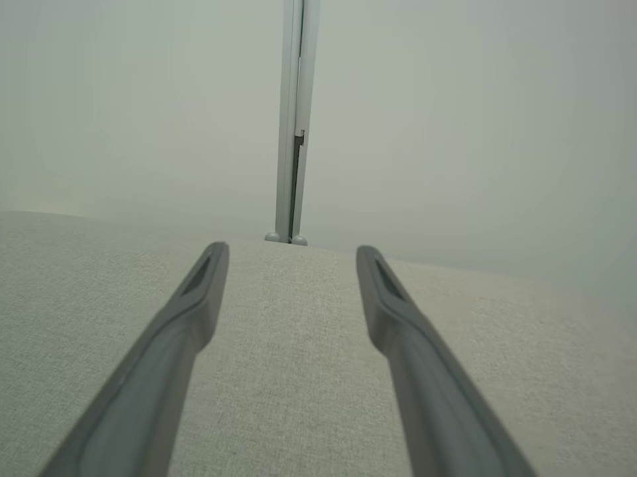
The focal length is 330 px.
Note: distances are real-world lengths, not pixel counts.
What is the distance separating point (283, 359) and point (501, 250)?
68.7cm

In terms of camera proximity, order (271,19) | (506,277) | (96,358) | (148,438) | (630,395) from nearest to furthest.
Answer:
(148,438) → (96,358) → (630,395) → (506,277) → (271,19)

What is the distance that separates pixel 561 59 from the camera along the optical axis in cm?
61.2

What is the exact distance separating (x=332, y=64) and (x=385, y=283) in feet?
2.224

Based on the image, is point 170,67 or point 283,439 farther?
point 170,67

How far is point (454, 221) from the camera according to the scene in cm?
76.6

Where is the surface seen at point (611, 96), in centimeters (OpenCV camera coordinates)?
(56.2, -27.3, 62.6)

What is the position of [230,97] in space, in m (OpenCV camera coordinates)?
(-0.197, -0.317, 0.700)

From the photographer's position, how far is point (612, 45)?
1.941 feet

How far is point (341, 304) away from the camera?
358 mm

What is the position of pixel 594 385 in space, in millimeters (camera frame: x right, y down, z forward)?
(250, 134, 299)

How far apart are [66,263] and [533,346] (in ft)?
1.767

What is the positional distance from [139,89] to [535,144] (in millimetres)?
876

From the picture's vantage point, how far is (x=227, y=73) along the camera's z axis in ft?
2.232

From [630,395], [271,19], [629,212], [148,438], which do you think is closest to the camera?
[148,438]

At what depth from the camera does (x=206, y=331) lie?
0.083 meters

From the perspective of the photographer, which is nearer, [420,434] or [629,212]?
[420,434]

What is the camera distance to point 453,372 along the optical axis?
6.6 cm

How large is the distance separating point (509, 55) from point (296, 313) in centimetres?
64.2

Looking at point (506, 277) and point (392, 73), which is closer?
point (506, 277)

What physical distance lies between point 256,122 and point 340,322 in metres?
0.548

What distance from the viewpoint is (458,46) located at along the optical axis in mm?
622

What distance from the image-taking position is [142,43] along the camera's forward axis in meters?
0.667
